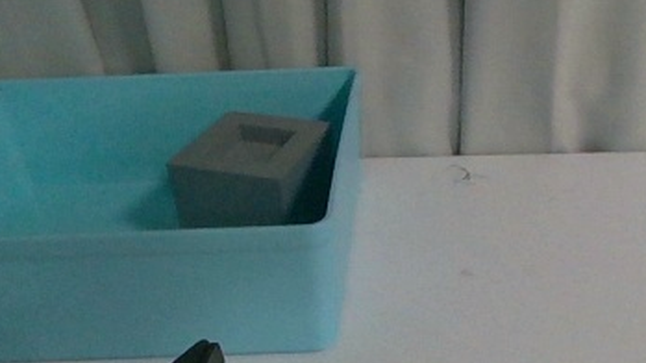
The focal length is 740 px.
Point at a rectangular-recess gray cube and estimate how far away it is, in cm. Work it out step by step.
Position in the image: (239, 176)
Edge pixels: (169, 170), (310, 170)
Size in pixels = 310 - 169 = 141 px
Actual size ~ 9.8 cm
Depth = focal length * actual size / size in pixels = 740 * 9.8 / 141 = 51.4 cm
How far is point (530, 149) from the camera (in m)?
0.694
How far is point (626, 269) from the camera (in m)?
0.546
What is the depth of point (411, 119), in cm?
67.7
